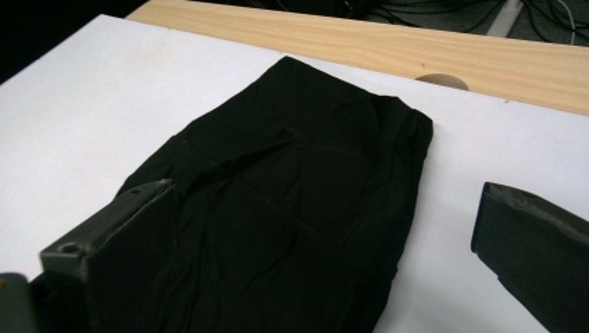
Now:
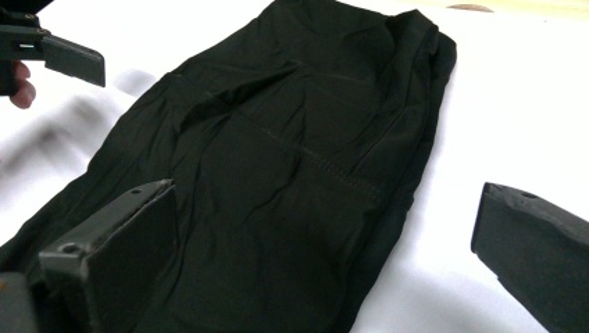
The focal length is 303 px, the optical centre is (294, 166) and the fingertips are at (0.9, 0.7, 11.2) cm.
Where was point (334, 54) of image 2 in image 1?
[326, 123]
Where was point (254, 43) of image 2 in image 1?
[253, 108]
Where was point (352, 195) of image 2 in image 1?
[344, 268]
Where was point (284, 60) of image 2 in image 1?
[280, 126]
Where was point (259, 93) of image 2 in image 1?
[258, 161]
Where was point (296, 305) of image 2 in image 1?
out of view
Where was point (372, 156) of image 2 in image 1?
[361, 231]
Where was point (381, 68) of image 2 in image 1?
[367, 143]
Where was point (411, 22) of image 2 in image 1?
[393, 108]
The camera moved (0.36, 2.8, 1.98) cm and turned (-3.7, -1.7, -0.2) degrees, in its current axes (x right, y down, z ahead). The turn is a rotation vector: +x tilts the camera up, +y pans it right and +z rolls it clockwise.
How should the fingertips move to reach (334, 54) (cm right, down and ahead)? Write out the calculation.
Same point in image 1: (326, 123)
Lens distortion: small
With the camera's turn undone = (326, 123) rotated by (3.7, 1.7, 0.2) degrees = (336, 103)
Parallax in y = 103 − 54 = 49 px
Pixels from centre = 103 − 166 = -63 px
Depth = (focal length × move down − pixels from centre × move ahead) ÷ parallax = (303 × 2.8 − (-63) × 1.98) ÷ 49 = (848.4 − (-124.74)) ÷ 49 = 973.14 ÷ 49 = 19.9 cm
Right of the camera = (x − centre x) × depth ÷ focal length = (334 − 294) × 19.9 ÷ 303 = 2.6 cm
Down from the camera = (y − centre y) × depth ÷ focal length = (54 − 166) × 19.9 ÷ 303 = -7.4 cm
From the fingertips = (right, down, depth) − fingertips = (2.6, -7.4, 19.9) − (0.9, 0.7, 11.2) = (1.7, -8.1, 8.7) cm
Between the fingers? no
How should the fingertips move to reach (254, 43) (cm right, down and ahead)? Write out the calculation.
Same point in image 1: (253, 108)
Lens distortion: small
With the camera's turn undone = (253, 108) rotated by (3.7, 1.7, 0.2) degrees = (262, 88)
Parallax in y = 88 − 43 = 45 px
Pixels from centre = 88 − 166 = -78 px
Depth = (focal length × move down − pixels from centre × move ahead) ÷ parallax = (303 × 2.8 − (-78) × 1.98) ÷ 45 = (848.4 − (-154.44)) ÷ 45 = 1002.84 ÷ 45 = 22.3 cm
Right of the camera = (x − centre x) × depth ÷ focal length = (254 − 294) × 22.3 ÷ 303 = -2.9 cm
Down from the camera = (y − centre y) × depth ÷ focal length = (43 − 166) × 22.3 ÷ 303 = -9.1 cm
From the fingertips = (right, down, depth) − fingertips = (-2.9, -9.1, 22.3) − (0.9, 0.7, 11.2) = (-3.8, -9.8, 11.1) cm
Between the fingers? no
